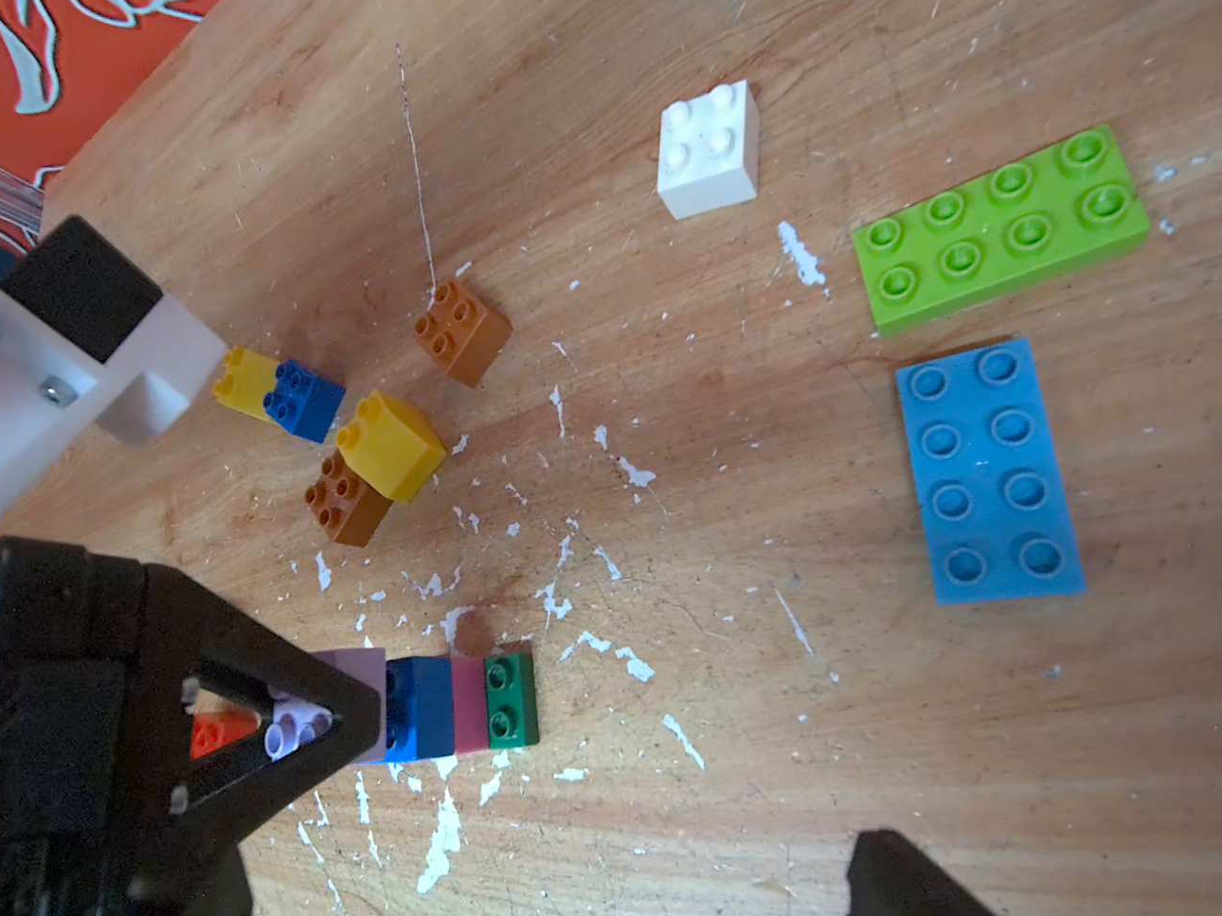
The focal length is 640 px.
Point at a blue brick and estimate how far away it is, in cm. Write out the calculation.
Location: (973, 406)
Opposite edges: (958, 354), (1013, 598)
Apparent size = sqrt((1013 - 958)^2 + (598 - 354)^2) = 250 px
True size: about 6.4 cm
Distance from the camera = focal length * true size / apparent size = 640 * 6.4 / 250 = 16.4 cm
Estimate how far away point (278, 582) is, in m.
0.35
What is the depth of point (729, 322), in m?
0.23
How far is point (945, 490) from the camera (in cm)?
17.4
